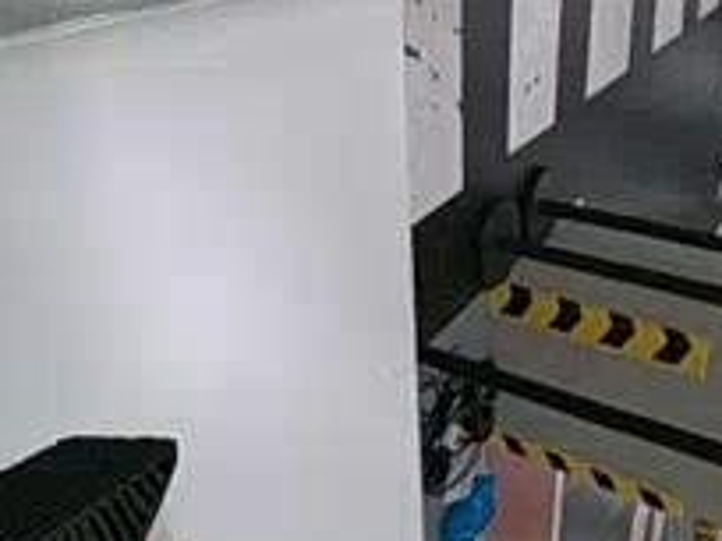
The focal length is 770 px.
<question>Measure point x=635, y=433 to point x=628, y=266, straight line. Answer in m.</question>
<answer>Approximately 0.84 m.</answer>
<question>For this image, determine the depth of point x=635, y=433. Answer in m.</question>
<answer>Approximately 1.69 m.</answer>
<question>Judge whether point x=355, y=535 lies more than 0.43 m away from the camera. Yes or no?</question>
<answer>Yes.</answer>
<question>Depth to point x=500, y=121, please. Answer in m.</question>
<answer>Approximately 2.54 m.</answer>
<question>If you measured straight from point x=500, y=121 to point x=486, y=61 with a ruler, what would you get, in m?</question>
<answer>Approximately 0.26 m.</answer>
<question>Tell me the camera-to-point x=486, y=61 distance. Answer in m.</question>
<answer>Approximately 2.35 m.</answer>
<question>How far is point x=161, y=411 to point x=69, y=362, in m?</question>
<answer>Approximately 0.08 m.</answer>
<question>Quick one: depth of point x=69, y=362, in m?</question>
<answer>Approximately 0.45 m.</answer>
